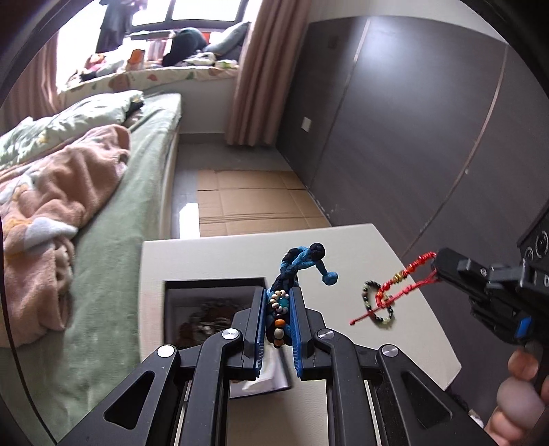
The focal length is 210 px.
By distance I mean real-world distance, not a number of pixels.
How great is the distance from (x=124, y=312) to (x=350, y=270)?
336 millimetres

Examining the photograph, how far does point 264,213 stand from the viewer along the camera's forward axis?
1.087m

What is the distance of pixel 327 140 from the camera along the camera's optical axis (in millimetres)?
1078

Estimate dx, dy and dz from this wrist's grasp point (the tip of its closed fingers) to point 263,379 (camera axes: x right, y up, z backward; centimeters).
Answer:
(-1.2, -9.6, -3.5)

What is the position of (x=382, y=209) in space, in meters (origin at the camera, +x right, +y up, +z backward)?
(0.443, 0.122, -0.795)

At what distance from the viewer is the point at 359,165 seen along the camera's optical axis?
0.891 metres

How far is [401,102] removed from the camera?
1.935 ft

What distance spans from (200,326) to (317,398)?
0.151 meters

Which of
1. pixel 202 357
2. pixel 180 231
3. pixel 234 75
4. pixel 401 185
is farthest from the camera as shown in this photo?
pixel 234 75

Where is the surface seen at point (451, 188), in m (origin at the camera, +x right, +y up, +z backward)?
(0.563, 0.163, -0.490)

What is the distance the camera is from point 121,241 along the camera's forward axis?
10.35 inches

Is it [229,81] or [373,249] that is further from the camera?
[229,81]

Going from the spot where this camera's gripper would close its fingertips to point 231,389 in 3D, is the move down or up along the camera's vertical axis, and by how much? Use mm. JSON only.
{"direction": "down", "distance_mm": 113}

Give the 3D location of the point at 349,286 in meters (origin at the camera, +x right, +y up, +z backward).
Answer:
(0.113, -0.073, -0.305)

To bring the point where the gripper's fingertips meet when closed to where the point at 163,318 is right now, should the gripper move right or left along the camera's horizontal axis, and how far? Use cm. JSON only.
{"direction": "left", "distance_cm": 9.9}

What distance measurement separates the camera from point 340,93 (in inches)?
35.61

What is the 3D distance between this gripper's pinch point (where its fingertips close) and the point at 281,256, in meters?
0.188

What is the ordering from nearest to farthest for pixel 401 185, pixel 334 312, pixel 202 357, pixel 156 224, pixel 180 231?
1. pixel 202 357
2. pixel 334 312
3. pixel 156 224
4. pixel 401 185
5. pixel 180 231

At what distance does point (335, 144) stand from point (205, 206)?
76.5 cm

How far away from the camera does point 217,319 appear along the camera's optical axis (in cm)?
20.8

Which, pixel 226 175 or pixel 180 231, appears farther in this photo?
pixel 226 175

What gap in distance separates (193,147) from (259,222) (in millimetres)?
974

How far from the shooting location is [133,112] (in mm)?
580

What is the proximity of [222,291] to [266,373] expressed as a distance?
96 mm

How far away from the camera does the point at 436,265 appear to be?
112 mm

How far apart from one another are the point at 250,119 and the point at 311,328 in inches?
64.02
